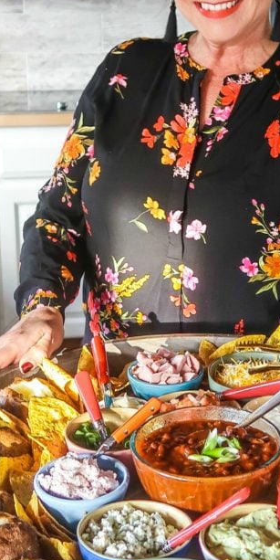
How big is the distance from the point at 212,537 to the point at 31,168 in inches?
86.7

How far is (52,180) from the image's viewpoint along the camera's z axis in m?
1.48

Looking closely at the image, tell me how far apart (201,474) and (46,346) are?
36 cm

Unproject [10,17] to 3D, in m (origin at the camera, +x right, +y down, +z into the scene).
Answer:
(-0.49, -0.98, 3.23)

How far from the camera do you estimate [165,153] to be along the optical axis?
1.40 metres

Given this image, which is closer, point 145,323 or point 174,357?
point 174,357

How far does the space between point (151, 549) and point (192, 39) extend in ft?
3.08

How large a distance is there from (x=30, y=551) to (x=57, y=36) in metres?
2.72

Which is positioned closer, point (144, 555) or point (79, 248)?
point (144, 555)

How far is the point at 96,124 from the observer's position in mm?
1447

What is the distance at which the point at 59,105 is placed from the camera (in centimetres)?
302

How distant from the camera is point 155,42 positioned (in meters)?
1.50

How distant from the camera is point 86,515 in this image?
2.74 ft

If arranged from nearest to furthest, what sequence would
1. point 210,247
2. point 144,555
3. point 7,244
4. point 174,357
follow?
point 144,555, point 174,357, point 210,247, point 7,244

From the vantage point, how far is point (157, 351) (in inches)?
46.0

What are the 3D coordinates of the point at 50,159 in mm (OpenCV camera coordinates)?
(-294, -398, 2882)

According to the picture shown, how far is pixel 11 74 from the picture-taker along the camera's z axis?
3.30m

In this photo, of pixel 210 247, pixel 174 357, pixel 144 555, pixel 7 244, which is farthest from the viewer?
pixel 7 244

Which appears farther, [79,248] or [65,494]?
[79,248]

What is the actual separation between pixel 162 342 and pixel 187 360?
11 centimetres

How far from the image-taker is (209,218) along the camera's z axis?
4.47 feet

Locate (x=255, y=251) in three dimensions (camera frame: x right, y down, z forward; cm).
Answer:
(18, -4, 135)

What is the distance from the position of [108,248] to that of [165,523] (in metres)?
0.67
